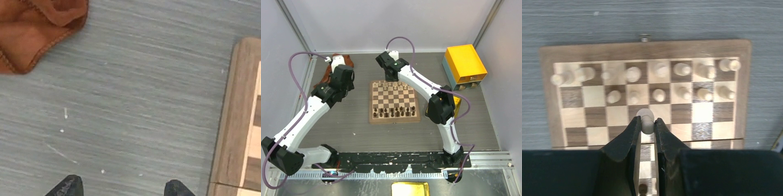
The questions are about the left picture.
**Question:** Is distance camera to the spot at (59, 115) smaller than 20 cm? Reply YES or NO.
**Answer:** NO

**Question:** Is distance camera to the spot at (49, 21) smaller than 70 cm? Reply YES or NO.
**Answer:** YES

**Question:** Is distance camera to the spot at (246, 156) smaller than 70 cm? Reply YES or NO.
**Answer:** YES

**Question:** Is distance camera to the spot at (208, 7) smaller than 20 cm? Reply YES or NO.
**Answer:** NO

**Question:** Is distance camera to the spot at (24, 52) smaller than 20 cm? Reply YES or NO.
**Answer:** NO

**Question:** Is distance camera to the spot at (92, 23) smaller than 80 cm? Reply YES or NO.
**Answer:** YES

